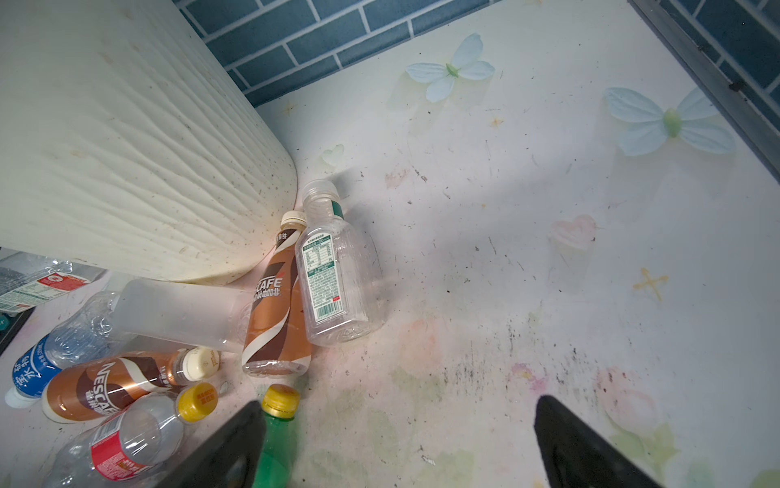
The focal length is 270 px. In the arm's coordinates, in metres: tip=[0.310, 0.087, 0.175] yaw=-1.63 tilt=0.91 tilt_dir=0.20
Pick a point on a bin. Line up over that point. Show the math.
Bin: pixel (126, 147)
Going straight down, the gripper lands at: (453, 393)
Gap right in the image ≈ -0.191 m
Gap up in the image ≈ 0.152 m
Image right, in the arm's axes = (cos(yaw), sin(yaw)) = (cos(-1.63), sin(-1.63)) = (-0.059, -0.998)
Image up, in the arm's axes = (-sin(yaw), cos(yaw)) = (0.998, -0.059)
Move = gap right · image right + gap up · image up = -0.191 · (-0.059, -0.998) + 0.152 · (0.998, -0.059) = (0.163, 0.182) m
Target = tip + move = (0.310, 0.087) + (0.163, 0.182) = (0.473, 0.269) m
Length of the move = √(0.163² + 0.182²) = 0.244 m
Lined up before the move (within 0.02 m)? 0.244 ≥ 0.02, so no
